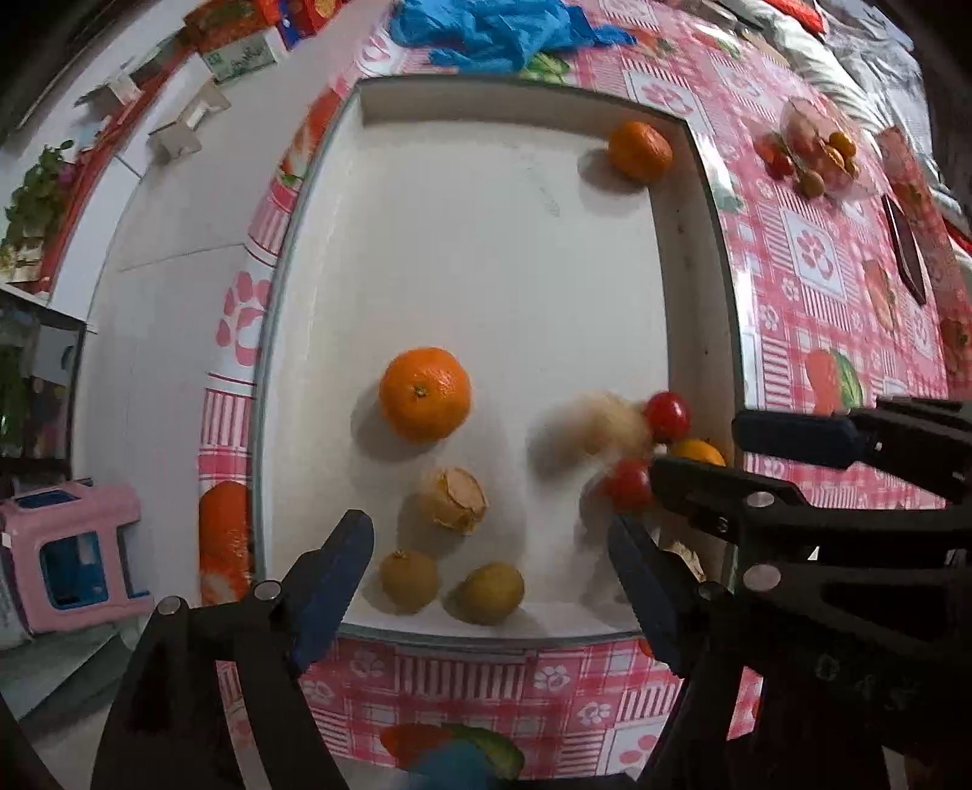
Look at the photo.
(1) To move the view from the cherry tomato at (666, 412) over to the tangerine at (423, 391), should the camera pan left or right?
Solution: Left.
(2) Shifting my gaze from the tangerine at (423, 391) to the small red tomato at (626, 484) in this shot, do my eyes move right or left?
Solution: Right.
